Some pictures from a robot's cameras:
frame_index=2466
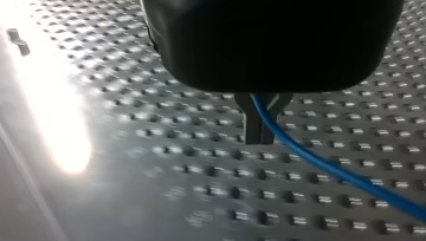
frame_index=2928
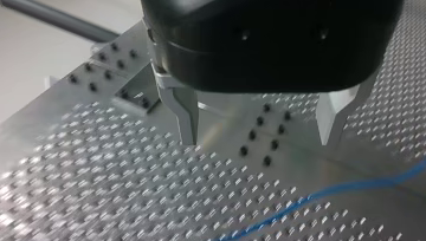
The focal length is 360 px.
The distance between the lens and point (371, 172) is 17.0 inches.
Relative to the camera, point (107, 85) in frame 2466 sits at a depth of 10.5 inches.
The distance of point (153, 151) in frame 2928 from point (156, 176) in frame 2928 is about 1.4 inches.
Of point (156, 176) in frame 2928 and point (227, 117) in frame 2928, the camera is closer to point (156, 176) in frame 2928.
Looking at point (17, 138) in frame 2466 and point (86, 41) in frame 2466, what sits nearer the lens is point (17, 138) in frame 2466.
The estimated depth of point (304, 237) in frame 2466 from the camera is 6.5 inches.
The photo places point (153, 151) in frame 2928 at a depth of 16.1 inches.
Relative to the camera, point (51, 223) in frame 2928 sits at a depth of 13.1 inches.
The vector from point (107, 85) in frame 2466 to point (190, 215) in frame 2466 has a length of 5.2 inches.
